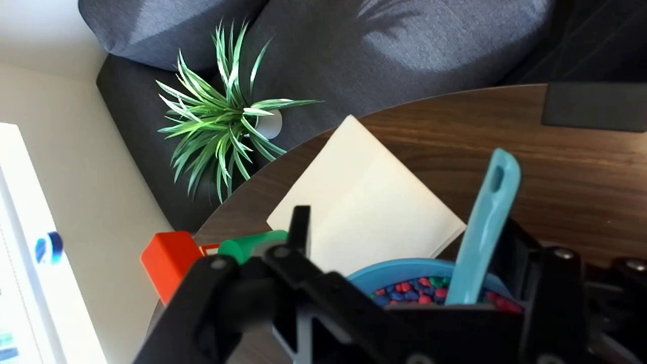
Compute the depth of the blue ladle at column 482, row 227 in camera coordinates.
15.3 cm.
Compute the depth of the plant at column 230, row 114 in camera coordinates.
94.2 cm.
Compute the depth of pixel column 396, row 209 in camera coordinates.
27.0 cm.
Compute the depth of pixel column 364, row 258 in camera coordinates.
28.2 cm.
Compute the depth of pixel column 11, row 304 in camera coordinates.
86.3 cm.
